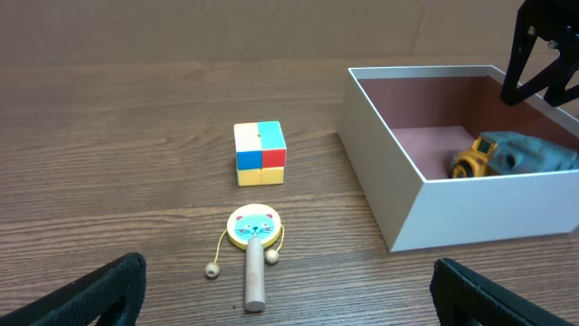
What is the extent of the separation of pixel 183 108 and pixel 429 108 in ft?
1.139

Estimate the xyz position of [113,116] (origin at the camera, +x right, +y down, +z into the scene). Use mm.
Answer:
(-249, -68, 412)

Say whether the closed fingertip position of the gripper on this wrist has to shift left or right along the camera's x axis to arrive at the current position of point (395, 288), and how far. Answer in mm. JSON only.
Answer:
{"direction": "right", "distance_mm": 89}

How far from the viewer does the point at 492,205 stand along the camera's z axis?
232mm

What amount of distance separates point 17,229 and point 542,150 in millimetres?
487

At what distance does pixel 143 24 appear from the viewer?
1.651ft

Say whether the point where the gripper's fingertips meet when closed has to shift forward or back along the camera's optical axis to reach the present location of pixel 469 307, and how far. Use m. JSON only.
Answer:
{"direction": "back", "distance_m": 0.019}

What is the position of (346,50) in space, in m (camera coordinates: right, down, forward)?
(0.113, -0.230, 0.591)

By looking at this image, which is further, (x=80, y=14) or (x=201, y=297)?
(x=80, y=14)

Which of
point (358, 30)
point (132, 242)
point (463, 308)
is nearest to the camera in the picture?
point (463, 308)

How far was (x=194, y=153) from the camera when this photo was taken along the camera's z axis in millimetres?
358

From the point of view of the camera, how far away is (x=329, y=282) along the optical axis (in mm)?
244

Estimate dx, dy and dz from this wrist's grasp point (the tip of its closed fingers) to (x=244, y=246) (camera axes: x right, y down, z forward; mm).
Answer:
(-39, 38, 161)

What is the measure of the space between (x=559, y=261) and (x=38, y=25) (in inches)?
30.11

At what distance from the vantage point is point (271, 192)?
316mm

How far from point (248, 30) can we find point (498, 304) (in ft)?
1.838

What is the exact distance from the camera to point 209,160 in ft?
1.147

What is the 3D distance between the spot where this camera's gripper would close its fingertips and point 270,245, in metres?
0.176

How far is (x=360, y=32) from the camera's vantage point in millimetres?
572

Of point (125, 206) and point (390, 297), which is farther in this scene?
point (125, 206)

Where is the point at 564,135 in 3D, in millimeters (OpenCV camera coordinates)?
(270, -29, 287)

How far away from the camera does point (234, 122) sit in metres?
0.411

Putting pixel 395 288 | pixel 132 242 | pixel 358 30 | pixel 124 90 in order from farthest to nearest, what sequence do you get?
pixel 358 30, pixel 124 90, pixel 132 242, pixel 395 288

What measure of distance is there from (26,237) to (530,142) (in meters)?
0.474

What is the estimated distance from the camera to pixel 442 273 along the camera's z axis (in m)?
0.090

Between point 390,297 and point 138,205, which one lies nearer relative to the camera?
point 390,297

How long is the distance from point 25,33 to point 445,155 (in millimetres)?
681
